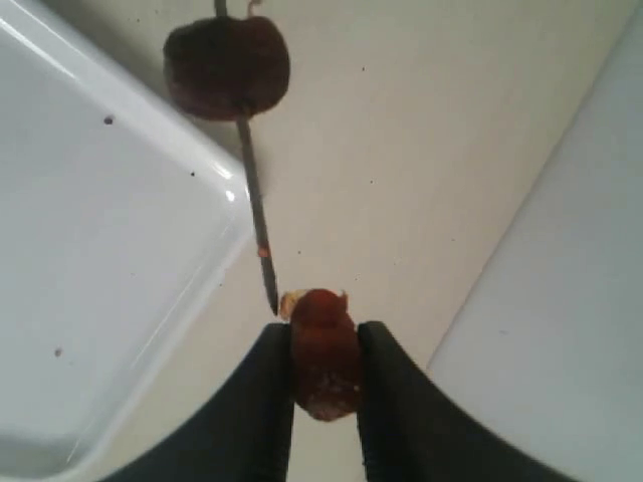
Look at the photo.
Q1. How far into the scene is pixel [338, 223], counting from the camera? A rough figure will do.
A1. about 33 cm

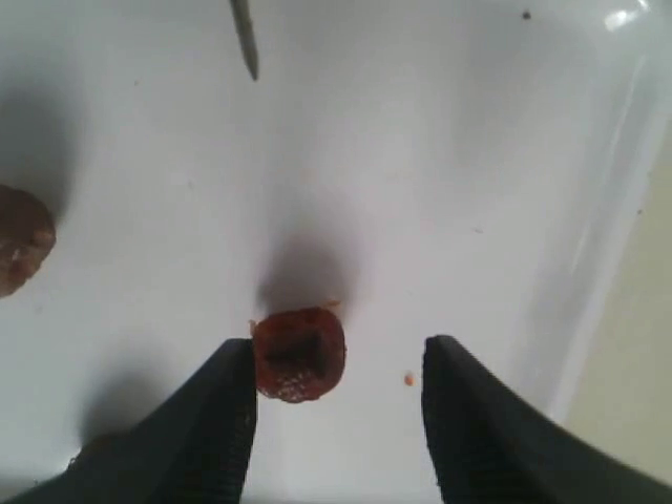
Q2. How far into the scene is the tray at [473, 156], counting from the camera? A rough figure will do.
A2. about 15 cm

